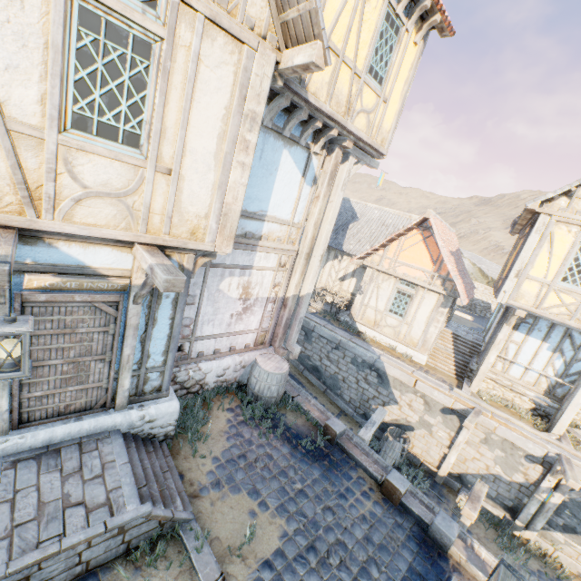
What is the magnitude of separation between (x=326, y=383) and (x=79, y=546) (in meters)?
11.5

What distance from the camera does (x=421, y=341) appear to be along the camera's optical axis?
13.3 meters

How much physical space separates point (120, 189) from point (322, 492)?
249 inches

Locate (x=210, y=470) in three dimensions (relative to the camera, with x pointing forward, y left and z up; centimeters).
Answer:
(551, 152, -342)

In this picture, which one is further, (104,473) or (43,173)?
(104,473)

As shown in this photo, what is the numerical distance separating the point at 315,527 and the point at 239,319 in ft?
14.7

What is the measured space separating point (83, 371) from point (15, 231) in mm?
2279

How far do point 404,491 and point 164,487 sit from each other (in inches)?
179

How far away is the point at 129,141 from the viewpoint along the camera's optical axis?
356cm

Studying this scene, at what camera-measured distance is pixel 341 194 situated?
25.8ft

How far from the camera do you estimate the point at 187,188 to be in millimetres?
4180

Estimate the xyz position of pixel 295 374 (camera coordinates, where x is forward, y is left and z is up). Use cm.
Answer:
(1439, -25, -416)

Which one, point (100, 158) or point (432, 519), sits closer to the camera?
point (100, 158)

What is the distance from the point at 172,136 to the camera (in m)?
3.81

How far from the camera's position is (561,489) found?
30.5 feet

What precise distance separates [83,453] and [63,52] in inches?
203

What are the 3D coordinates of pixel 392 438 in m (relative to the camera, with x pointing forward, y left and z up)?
(11.20, -3.94, -5.72)

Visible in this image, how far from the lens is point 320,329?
45.6 ft

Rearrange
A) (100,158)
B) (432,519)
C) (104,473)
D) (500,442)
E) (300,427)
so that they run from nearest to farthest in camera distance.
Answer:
(100,158)
(104,473)
(432,519)
(300,427)
(500,442)

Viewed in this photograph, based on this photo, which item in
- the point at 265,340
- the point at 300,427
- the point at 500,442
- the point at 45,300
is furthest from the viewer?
the point at 500,442

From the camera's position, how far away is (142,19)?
3180mm

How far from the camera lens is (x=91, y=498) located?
12.7ft

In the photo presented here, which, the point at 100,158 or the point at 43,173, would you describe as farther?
the point at 100,158
